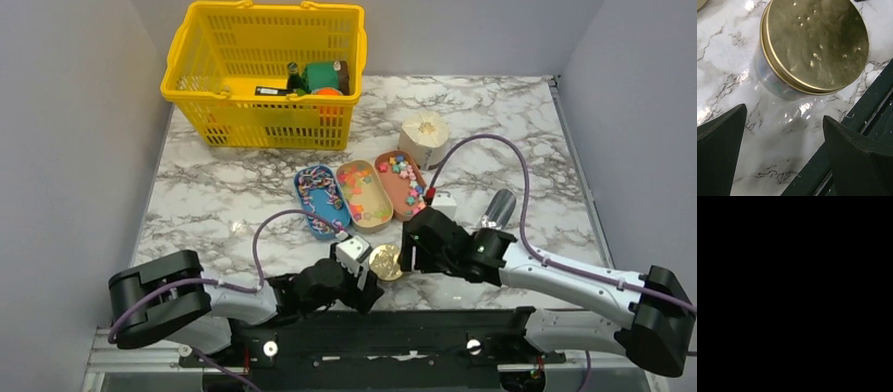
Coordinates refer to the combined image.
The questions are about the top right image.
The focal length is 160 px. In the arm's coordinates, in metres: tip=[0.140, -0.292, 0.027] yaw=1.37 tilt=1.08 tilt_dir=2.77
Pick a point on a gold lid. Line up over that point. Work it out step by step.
Gold lid: at (815, 41)
Where the gripper would land: (779, 121)
Offset right in the picture ≈ 0.008 m
Offset up in the picture ≈ 0.052 m
Picture right, in the arm's axes = (cos(yaw), sin(yaw)) = (cos(1.37), sin(1.37)) = (0.199, 0.980)
Picture up, in the arm's axes = (-sin(yaw), cos(yaw)) = (-0.980, 0.199)
Move = offset right * picture right + offset up * picture up = 0.008 * (0.199, 0.980) + 0.052 * (-0.980, 0.199) = (-0.049, 0.018) m
Goal = tip + move = (0.140, -0.292) + (-0.049, 0.018) = (0.091, -0.274) m
Length of the move = sqrt((-0.049)^2 + 0.018^2) = 0.052 m
Lined up to begin with (within 0.02 m)? 0.052 >= 0.02, so no
